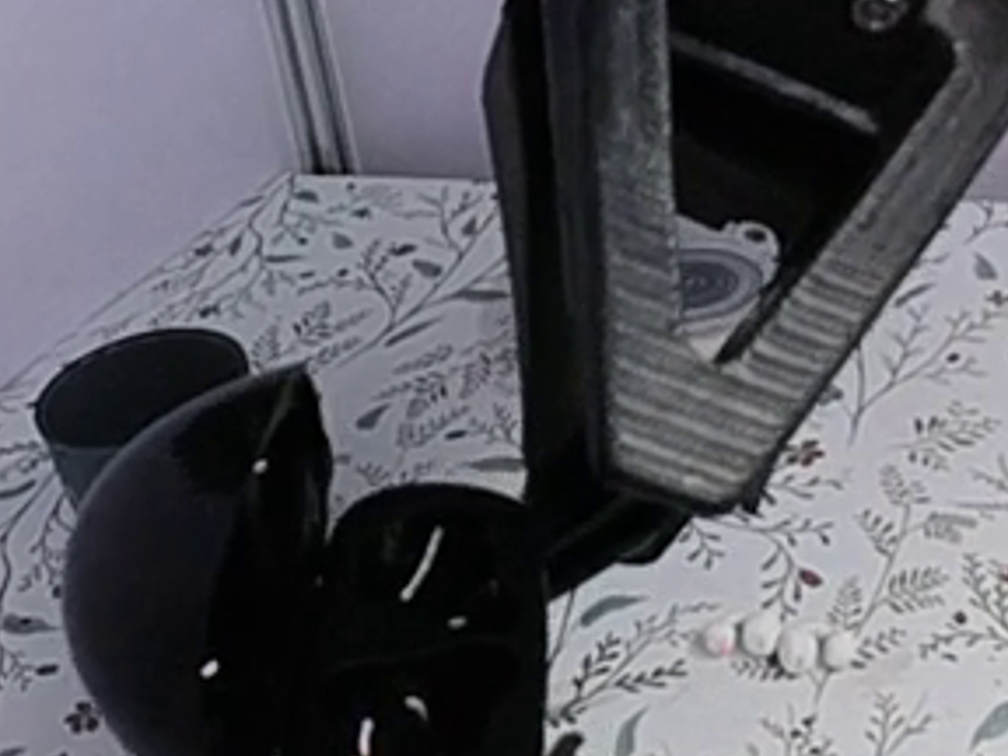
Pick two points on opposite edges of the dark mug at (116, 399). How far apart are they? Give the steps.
True size ≈ 8.5 cm
Edges: (50, 451), (207, 329)
Size in the image = √((207 − 50)² + (451 − 329)²) = 199 px
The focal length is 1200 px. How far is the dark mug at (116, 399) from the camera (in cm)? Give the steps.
Distance from the camera = focal length × true size ÷ size in the image = 1200 × 8.5 ÷ 199 = 51.3 cm
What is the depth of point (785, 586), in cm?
41.8
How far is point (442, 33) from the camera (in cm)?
85.6
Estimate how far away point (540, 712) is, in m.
0.087
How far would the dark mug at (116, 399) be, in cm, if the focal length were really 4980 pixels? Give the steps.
Distance from the camera = focal length × true size ÷ size in the image = 4980 × 8.5 ÷ 199 = 212.7 cm
